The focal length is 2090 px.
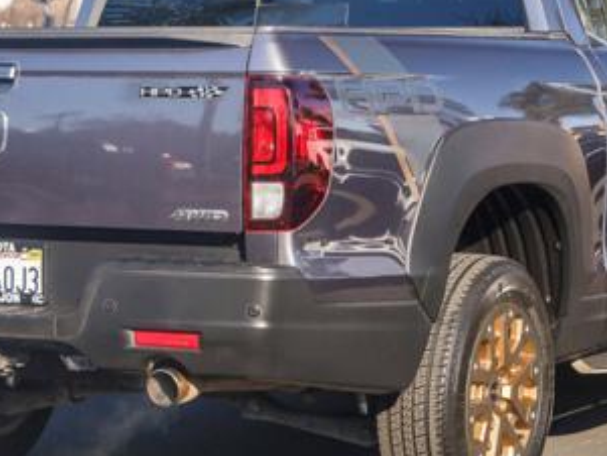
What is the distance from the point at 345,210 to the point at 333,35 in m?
0.51

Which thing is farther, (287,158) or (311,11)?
(311,11)

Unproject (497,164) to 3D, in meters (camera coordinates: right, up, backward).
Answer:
(0.61, 0.20, -6.54)

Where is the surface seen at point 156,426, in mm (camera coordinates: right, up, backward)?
(-600, -809, -8520)

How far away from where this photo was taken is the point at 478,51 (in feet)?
21.8

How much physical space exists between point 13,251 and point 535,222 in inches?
76.2

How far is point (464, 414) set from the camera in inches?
257

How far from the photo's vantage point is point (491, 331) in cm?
672

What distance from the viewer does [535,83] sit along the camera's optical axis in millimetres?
6914

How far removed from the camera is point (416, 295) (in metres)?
6.22

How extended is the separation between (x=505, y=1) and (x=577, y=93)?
1.55 feet

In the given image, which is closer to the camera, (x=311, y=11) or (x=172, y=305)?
(x=172, y=305)

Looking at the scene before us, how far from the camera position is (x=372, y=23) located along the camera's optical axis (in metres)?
7.53

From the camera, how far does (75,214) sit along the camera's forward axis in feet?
20.0

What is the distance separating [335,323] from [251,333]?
281 mm

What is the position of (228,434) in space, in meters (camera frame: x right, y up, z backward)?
(-0.30, -0.83, -8.35)

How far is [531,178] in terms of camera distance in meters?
6.77

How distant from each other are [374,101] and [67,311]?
1.09 meters

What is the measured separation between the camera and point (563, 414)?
8608mm

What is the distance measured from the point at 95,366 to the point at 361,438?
3.08ft

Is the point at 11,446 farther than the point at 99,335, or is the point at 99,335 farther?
the point at 11,446
